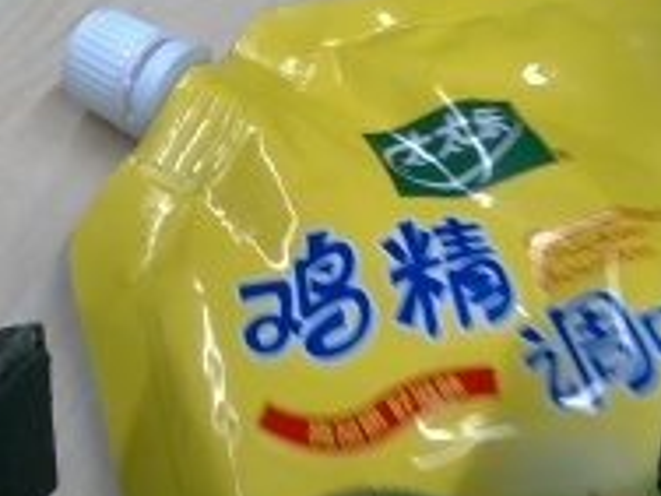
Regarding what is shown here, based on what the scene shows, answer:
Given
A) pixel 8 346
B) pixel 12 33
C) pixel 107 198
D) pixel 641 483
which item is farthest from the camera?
pixel 12 33

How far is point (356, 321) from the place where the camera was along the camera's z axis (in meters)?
0.121

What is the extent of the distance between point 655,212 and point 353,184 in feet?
0.185

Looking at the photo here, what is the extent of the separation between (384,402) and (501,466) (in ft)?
0.063

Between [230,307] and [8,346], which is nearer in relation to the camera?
[8,346]

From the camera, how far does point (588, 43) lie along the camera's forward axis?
16.5 centimetres

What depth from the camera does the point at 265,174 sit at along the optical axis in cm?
13.0

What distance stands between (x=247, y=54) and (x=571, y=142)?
0.214 feet

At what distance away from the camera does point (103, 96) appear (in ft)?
0.476

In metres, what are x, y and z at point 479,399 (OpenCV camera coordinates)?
(0.023, 0.023, 0.116)

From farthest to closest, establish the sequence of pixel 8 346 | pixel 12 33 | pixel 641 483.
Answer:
pixel 12 33, pixel 641 483, pixel 8 346

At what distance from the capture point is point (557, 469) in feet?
0.360

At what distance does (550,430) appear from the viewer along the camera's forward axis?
0.114 meters

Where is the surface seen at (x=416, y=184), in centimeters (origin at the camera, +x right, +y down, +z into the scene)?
(1.5, -1.1, 13.8)

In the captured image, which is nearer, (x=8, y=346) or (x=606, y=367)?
(x=8, y=346)

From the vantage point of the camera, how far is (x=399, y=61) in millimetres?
157

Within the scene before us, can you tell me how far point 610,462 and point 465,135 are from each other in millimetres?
65

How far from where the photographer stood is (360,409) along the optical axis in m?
0.113

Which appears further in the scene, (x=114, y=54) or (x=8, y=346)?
(x=114, y=54)

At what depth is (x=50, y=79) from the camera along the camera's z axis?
16.0cm

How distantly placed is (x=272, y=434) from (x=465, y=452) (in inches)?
1.12

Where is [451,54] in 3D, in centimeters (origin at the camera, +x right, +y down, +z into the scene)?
(2.4, -3.9, 16.0)

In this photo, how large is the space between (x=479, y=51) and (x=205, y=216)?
7.0 cm
